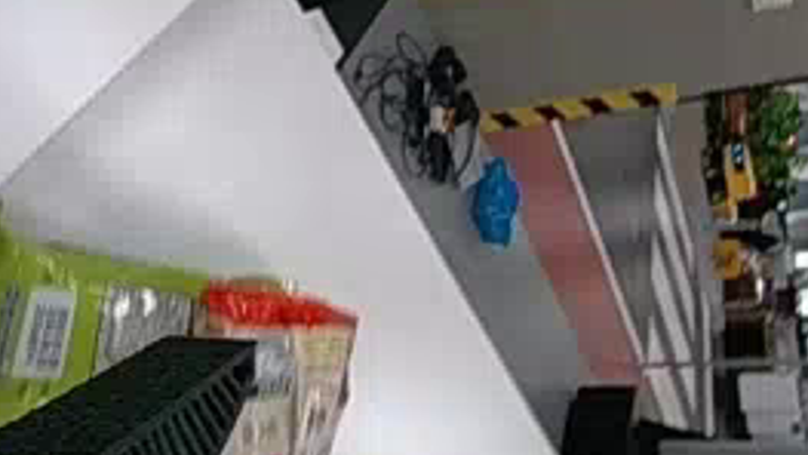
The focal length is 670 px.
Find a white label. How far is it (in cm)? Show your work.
Location: (50, 302)
Endpoints: (37, 376), (51, 291)
Size in pixels = √((51 - 37)² + (376 - 291)²) = 86 px
True size ≈ 3.8 cm
Depth = focal length · true size / size in pixels = 670 · 3.8 / 86 = 29.6 cm
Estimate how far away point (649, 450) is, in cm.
307.0
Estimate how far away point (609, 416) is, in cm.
305.1
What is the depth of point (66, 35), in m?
0.350
